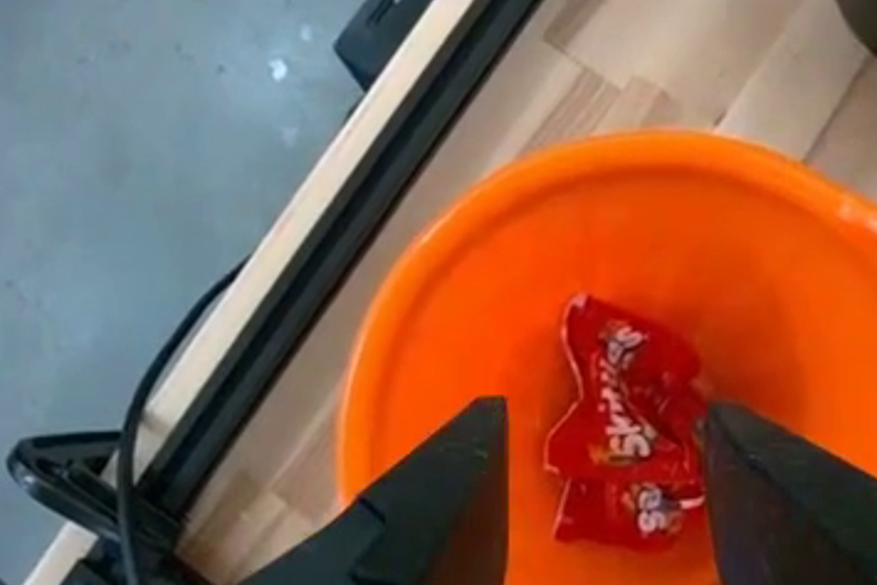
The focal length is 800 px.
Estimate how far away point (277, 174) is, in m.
1.236
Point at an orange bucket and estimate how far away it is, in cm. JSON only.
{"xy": [673, 223], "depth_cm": 24.7}
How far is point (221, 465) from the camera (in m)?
0.349
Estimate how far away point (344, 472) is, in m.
0.213
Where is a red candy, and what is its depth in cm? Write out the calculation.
Pixel: (623, 457)
Edge pixels: (625, 312), (625, 544)
Size in pixels = 544 - 312 = 232 px
True size ~ 8.9 cm
Distance = focal length * true size / size in pixels = 800 * 8.9 / 232 = 30.7 cm
